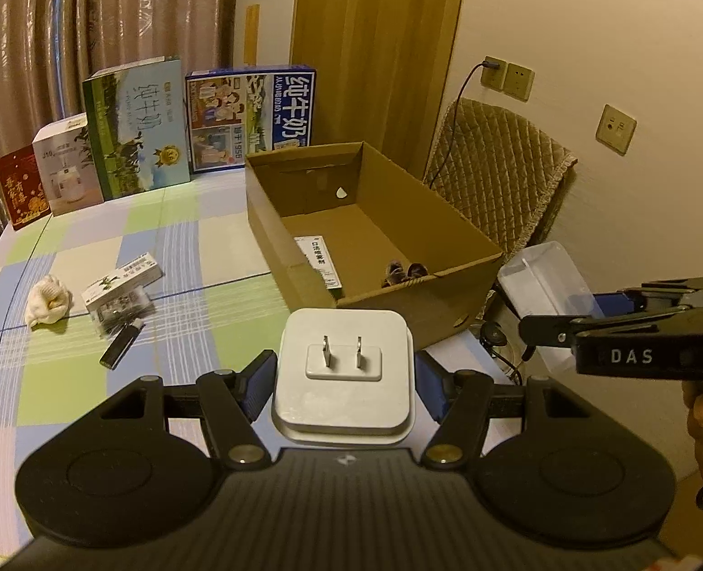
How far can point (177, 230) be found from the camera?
52.9cm

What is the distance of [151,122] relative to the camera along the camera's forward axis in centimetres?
51.6

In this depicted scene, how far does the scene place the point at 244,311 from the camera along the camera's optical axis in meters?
0.425

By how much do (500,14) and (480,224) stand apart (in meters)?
0.610

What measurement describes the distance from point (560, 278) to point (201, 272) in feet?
1.474

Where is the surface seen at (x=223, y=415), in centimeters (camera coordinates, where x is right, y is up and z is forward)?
(-3.1, -3.2, 7.5)

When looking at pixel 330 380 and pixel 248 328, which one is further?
pixel 248 328

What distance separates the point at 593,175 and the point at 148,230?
0.927 m

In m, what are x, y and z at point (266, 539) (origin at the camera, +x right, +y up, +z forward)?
(-0.013, -0.039, 0.040)

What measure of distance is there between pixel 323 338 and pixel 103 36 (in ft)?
5.254

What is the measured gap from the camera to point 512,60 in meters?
0.671

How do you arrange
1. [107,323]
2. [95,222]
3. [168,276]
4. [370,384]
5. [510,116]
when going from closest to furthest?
[370,384], [107,323], [168,276], [95,222], [510,116]

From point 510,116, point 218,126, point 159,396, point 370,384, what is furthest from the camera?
point 510,116

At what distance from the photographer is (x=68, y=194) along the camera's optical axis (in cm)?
50.2

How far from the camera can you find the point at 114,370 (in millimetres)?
325

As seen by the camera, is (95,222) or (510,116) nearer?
(95,222)

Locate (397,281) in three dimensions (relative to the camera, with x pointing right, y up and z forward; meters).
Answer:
(0.060, 0.005, 0.448)

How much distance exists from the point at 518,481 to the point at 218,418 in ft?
0.220

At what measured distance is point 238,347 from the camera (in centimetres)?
38.3

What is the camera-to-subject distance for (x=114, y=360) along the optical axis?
329 mm

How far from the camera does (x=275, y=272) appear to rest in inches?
17.73

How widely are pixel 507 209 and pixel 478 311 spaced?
1.551 ft
